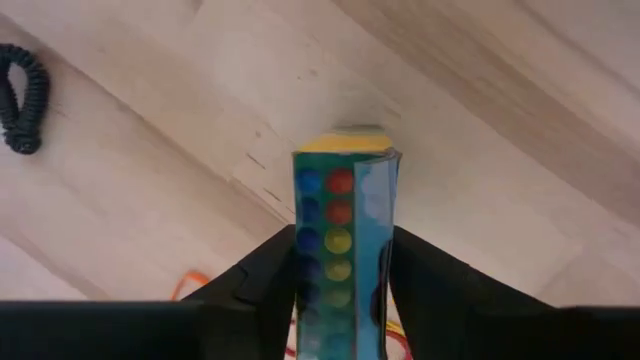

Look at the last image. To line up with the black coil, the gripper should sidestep left.
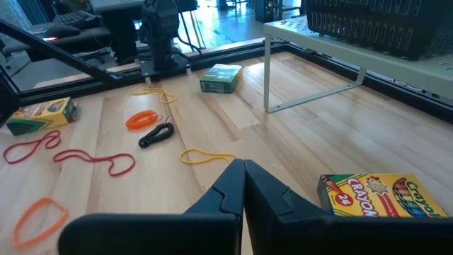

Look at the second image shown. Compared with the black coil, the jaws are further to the right in the image.
